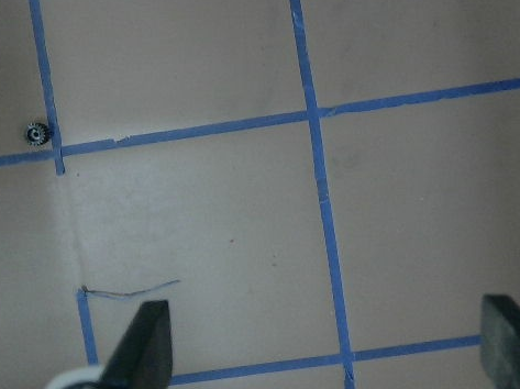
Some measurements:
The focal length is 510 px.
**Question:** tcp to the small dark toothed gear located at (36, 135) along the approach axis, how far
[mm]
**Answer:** about 328 mm

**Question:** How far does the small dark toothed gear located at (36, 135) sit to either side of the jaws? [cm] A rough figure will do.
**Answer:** 25 cm left

